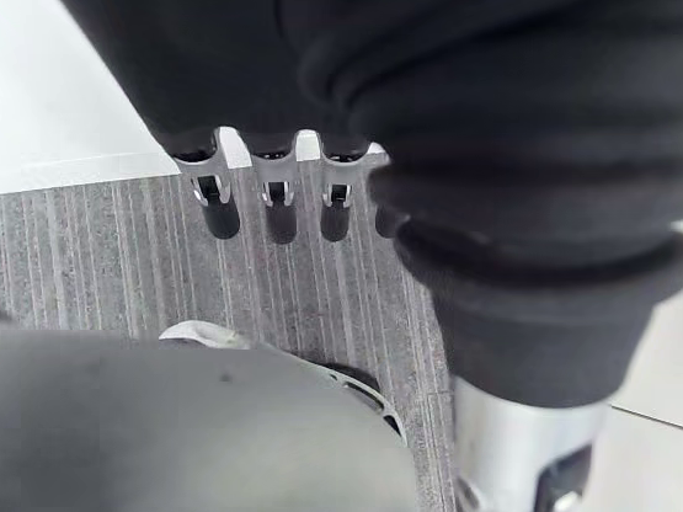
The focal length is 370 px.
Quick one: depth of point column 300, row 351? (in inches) Close to 22.6 in.
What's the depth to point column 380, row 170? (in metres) The camera is 0.068 m from point column 380, row 170.
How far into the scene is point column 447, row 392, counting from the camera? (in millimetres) Roughly 580 mm.
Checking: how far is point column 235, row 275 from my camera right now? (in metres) About 0.576 m from the camera.
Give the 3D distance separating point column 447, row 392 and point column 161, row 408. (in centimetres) That's roughly 57.8 cm.
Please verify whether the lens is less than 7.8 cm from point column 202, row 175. no
